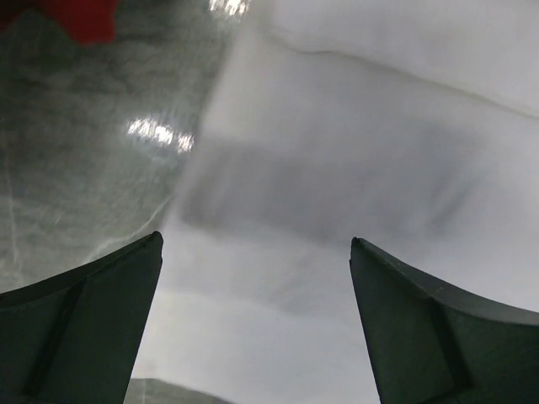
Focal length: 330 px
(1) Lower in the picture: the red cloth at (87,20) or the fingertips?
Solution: The fingertips.
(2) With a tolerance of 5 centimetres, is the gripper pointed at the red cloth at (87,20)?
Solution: No.
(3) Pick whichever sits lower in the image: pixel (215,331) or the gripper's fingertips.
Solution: Pixel (215,331).
